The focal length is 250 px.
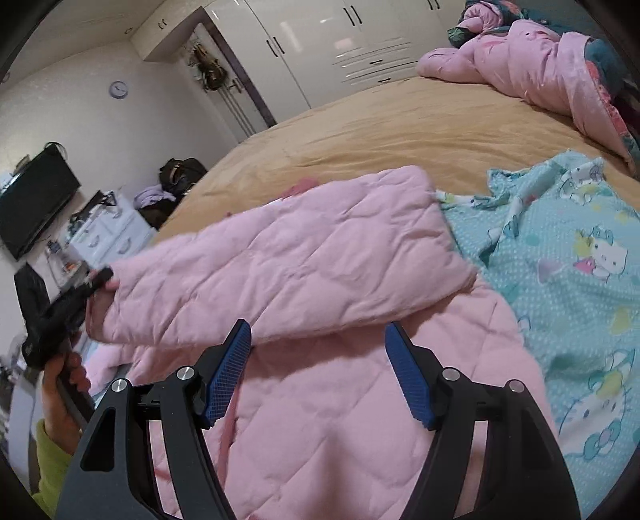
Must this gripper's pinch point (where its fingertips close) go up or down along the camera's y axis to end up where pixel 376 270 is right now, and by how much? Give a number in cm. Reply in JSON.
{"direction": "up", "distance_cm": 3.0}

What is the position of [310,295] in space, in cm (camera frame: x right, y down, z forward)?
(-0.7, 2.7, 19.7)

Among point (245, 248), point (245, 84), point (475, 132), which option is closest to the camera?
point (245, 248)

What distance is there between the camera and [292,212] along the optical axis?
0.262m

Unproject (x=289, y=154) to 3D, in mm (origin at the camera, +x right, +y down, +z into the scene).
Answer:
(-96, -360, 760)

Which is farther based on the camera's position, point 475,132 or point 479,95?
point 479,95

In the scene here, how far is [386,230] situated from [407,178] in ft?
0.330

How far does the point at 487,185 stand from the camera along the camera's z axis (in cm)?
27.8

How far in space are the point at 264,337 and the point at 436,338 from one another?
0.140m

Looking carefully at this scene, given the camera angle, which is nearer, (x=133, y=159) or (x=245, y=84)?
(x=133, y=159)

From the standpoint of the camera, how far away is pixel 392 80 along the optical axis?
1.753 meters

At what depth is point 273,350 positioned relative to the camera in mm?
231

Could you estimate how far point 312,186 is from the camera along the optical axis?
390mm

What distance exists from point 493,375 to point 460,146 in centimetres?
42.5

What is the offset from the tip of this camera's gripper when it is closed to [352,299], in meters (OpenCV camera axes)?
(0.026, -0.007, 0.061)

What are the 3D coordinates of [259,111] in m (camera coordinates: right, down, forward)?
(-0.641, -1.657, 2.269)

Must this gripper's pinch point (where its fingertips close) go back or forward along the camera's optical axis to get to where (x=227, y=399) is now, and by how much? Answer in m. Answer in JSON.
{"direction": "back", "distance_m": 0.053}

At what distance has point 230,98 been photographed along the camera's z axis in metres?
2.306

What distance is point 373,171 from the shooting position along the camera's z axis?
0.428 metres

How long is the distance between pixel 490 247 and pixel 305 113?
4.669 feet

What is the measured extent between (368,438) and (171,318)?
0.206 metres

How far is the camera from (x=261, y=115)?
2306 mm

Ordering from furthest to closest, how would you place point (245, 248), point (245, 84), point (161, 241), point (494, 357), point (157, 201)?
point (245, 84), point (157, 201), point (161, 241), point (245, 248), point (494, 357)

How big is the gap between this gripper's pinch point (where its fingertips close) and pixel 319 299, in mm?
65

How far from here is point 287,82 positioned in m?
1.896

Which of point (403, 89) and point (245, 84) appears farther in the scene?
point (245, 84)

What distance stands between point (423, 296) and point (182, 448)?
0.613 ft
